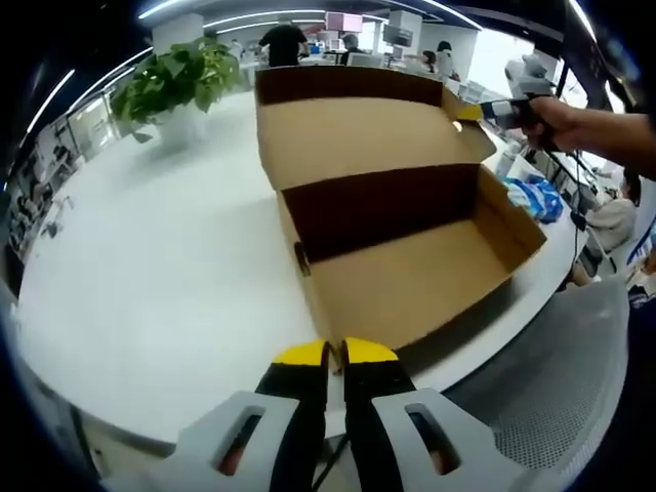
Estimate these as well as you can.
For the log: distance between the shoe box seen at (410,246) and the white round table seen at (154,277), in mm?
343 millimeters.
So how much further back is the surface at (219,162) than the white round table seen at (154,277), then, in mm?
163 millimeters.
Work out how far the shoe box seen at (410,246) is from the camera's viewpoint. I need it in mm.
247 millimeters.
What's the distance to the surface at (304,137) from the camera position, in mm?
221 millimeters.
